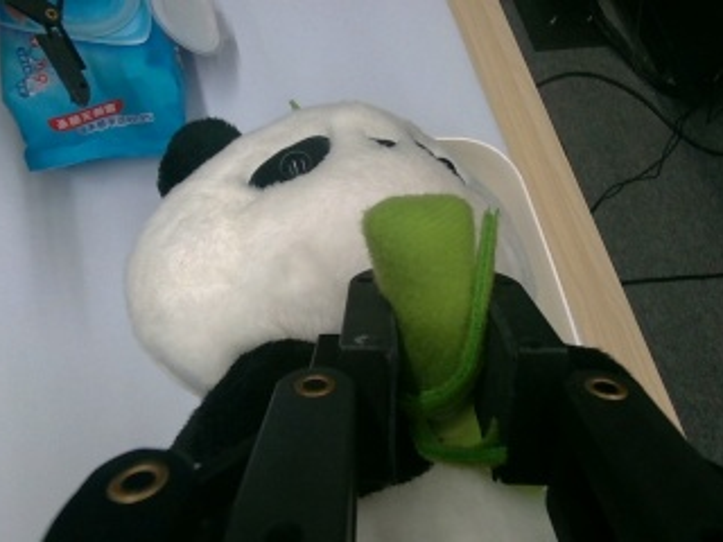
Operator: How far is the spot at pixel (x=37, y=50) from me, looking through this camera? Give it in centimeters. Tell me briefly.
Robot: Close to 33.6cm.
Operator: How far is the green felt leaf at pixel (x=428, y=272) from me, looking through this camera? Give it in centimeters. Tell me briefly.
Robot: Close to 8.6cm.
Operator: How far is the spot at pixel (x=620, y=57) from me, looking through this camera? Give it in centimeters. Tell me briefly.
Robot: Close to 148.8cm.
Operator: How far is the spot at pixel (x=554, y=276) from me, looking through this camera? Give it in centimeters. Tell me briefly.
Robot: Close to 26.5cm.
Operator: How far is the spot at pixel (x=552, y=184) from me, looking through this camera? Give it in centimeters. Tell me briefly.
Robot: Close to 47.6cm.
Operator: How far is the spot at pixel (x=477, y=165) from me, looking through this camera? Give it in centimeters. Tell me briefly.
Robot: Close to 29.3cm.
